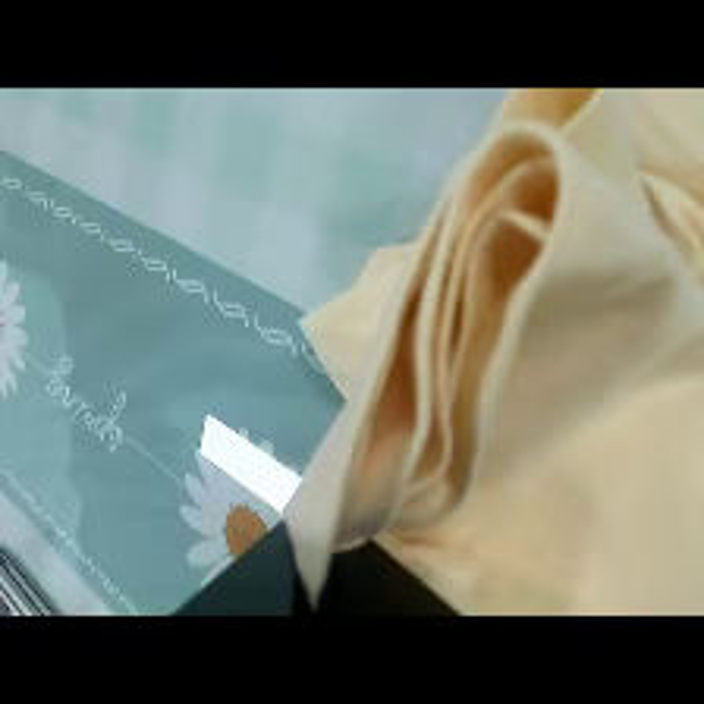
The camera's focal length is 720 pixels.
The spot at <268, 199> lies at roughly 36.2 cm from the camera.
The spot at <149, 328> appears at a camera distance of 45.0 cm.
The camera is separated from the spot at <259, 227> by 36.9 cm.
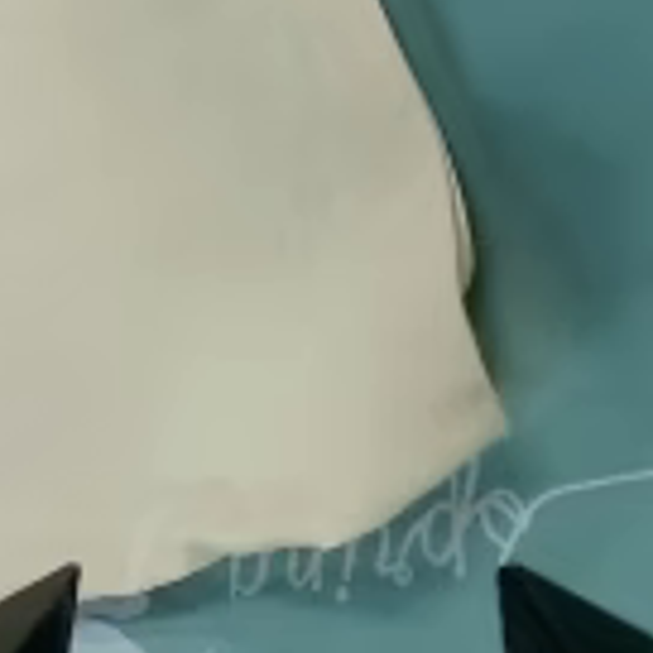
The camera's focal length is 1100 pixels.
The spot at <477, 463> lies at roughly 25.6 cm from the camera.
The spot at <36, 607> appears at a camera distance of 16.8 cm.
The camera is separated from the spot at <146, 578> by 32.0 cm.
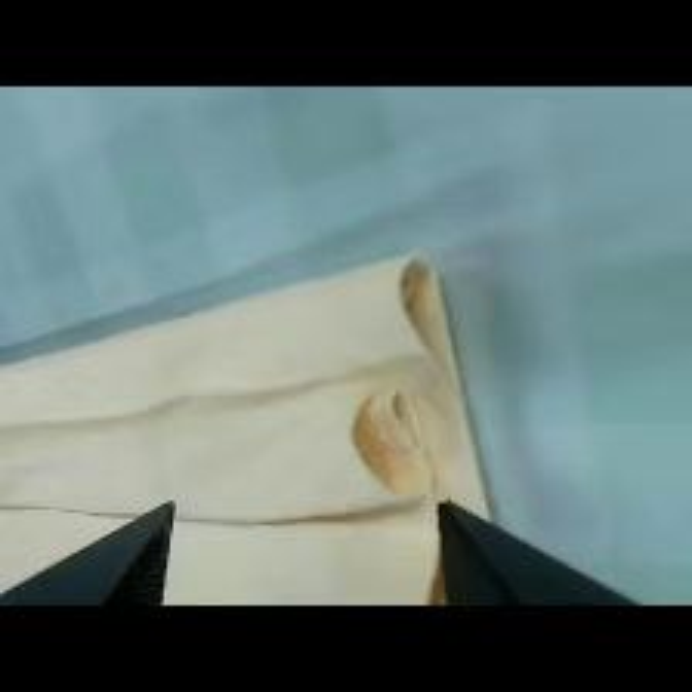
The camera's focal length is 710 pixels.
The spot at <616, 242> lies at roughly 16.1 cm from the camera.
The spot at <637, 378> appears at a camera distance of 17.1 cm.
The camera is separated from the spot at <316, 180> by 20.6 cm.
